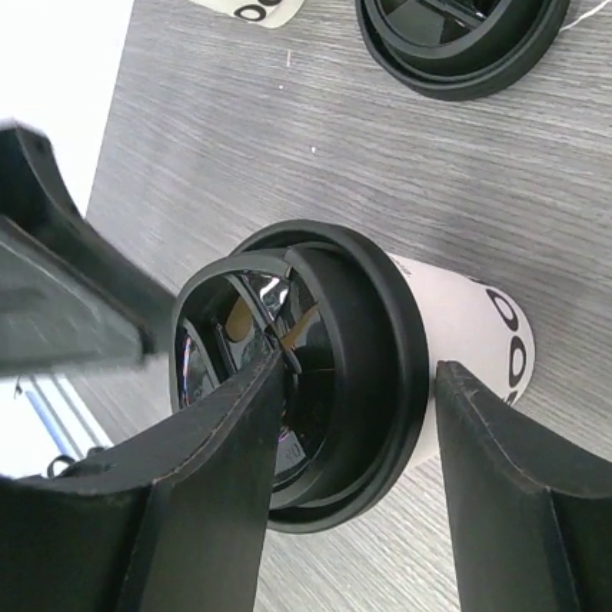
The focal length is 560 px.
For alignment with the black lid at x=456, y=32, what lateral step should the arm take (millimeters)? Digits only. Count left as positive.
-37

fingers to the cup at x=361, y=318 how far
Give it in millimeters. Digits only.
19

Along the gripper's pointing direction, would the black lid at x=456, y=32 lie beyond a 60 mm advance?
yes

